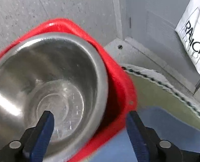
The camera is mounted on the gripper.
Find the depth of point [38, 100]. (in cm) Around 25.3 cm
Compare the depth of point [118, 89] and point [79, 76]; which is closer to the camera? Point [118, 89]
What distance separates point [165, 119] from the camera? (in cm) Around 17.4 cm
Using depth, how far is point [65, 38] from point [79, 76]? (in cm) Around 5.9 cm
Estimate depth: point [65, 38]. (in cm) Around 21.5 cm
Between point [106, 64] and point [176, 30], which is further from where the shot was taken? Point [176, 30]
